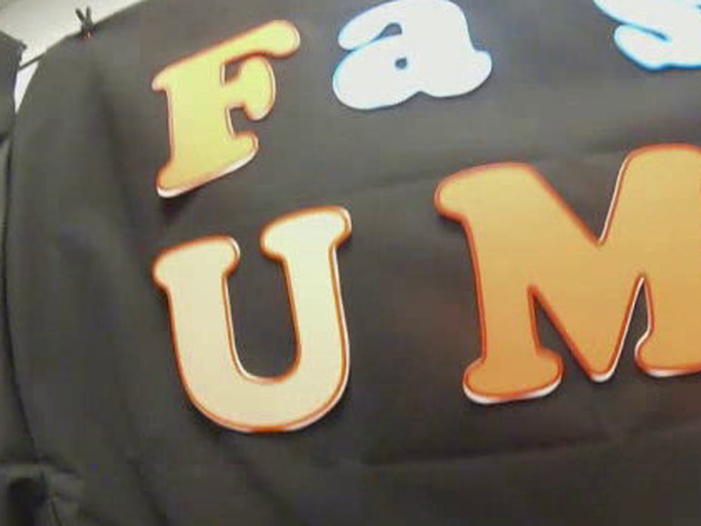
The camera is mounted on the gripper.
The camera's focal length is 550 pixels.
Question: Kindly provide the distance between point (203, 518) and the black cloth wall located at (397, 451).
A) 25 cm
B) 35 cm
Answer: B

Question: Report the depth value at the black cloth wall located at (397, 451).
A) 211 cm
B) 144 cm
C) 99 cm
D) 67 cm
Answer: D

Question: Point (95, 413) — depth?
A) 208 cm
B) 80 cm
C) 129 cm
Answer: B

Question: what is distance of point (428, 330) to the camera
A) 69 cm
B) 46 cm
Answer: A

